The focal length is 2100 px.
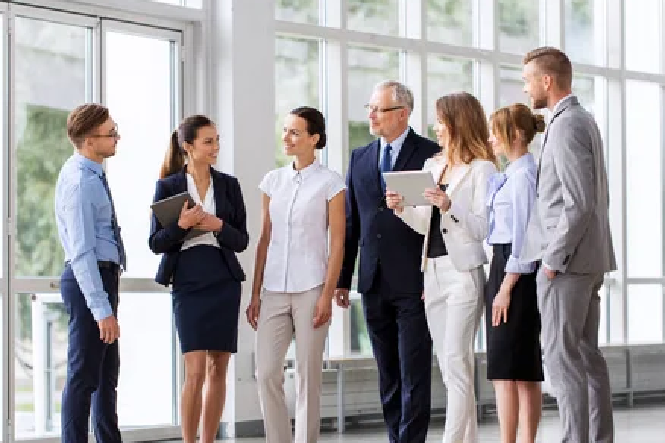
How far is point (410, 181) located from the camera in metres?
8.56

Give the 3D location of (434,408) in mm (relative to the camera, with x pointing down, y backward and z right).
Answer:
(1377, -15380, 752)

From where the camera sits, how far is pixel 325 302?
895 centimetres

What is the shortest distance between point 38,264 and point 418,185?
3.97 metres

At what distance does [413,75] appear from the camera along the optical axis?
15.9 m

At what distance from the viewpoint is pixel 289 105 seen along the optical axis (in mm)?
14608

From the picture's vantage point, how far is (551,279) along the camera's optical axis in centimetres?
830

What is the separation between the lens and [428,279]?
8849mm

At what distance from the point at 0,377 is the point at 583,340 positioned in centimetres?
428

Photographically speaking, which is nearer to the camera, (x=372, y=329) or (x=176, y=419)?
(x=372, y=329)

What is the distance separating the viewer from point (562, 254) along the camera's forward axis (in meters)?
8.16

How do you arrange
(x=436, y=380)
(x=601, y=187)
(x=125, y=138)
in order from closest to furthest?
(x=601, y=187) < (x=125, y=138) < (x=436, y=380)

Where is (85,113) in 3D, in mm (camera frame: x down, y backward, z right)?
(-472, -9143, -1074)

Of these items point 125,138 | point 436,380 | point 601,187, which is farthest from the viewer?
point 436,380

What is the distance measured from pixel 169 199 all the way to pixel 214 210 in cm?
36

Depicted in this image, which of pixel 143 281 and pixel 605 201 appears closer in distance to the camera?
pixel 605 201

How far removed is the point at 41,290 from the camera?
11927 mm

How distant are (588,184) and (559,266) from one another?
342 mm

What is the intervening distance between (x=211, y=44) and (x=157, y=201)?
4656mm

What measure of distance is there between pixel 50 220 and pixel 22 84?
31.4 inches

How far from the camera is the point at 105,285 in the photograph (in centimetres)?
900

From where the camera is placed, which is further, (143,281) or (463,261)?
(143,281)

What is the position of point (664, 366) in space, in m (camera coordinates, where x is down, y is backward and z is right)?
(1.28, -18.47, 2.93)
